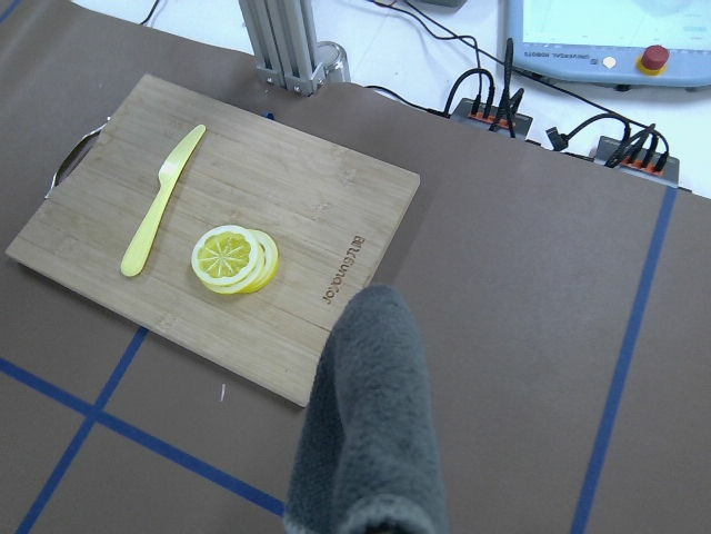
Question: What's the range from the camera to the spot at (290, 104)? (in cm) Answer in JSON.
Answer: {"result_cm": 55.6}

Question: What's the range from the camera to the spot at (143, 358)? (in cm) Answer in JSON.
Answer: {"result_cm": 45.8}

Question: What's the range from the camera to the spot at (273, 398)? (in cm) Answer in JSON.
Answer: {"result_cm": 43.7}

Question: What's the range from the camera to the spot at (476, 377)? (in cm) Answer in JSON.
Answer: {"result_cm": 43.2}

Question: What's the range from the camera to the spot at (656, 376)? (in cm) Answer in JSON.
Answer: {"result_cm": 42.2}

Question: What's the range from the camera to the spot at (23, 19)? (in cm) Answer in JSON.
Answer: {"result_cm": 64.0}

